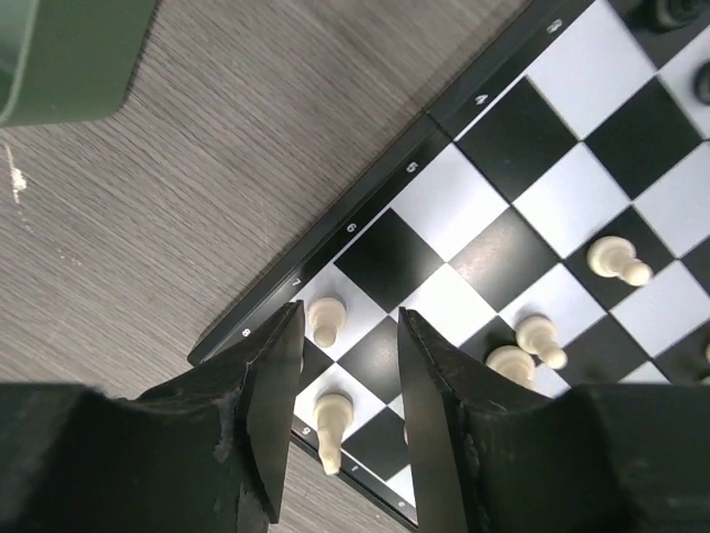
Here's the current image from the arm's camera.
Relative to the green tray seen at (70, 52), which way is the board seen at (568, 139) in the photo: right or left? right
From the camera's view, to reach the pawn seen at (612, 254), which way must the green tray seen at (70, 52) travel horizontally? right
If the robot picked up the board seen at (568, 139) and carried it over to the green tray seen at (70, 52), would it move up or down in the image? up
